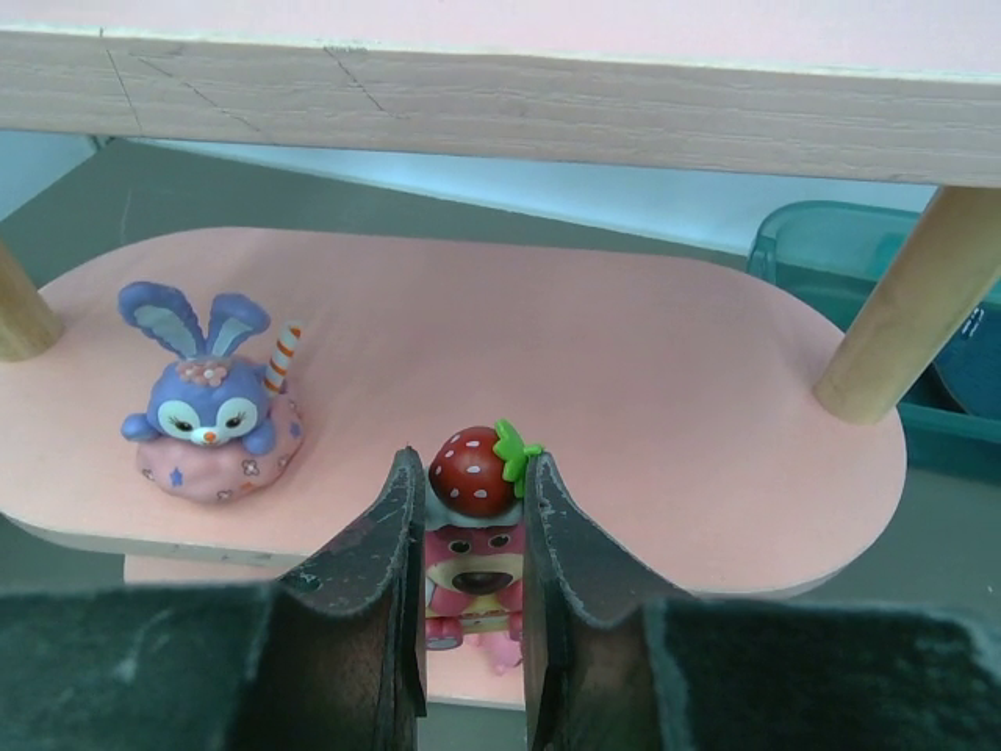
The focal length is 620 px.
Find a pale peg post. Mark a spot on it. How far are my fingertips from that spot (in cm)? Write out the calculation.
Where the fingertips would meet: pixel (484, 464), depth ≈ 14.9 cm
Pale peg post: pixel (947, 266), depth ≈ 19.3 cm
Forward = object depth − fingertip depth = 19.3 − 14.9 = 4.4 cm
Right of the fingertips ≈ 14.6 cm
Down from the fingertips ≈ -5.6 cm
Distance = √(forward² + right² + down²) = √(4.4² + 14.6² + (-5.6)²) = 16.2 cm
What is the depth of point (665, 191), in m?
0.66
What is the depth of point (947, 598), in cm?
40.3
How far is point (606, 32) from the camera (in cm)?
8.5
